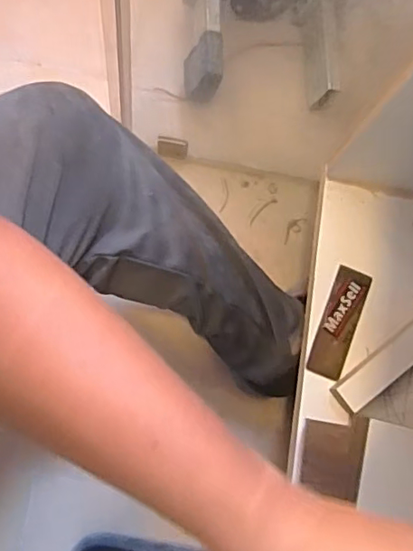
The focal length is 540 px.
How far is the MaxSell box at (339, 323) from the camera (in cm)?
64.2
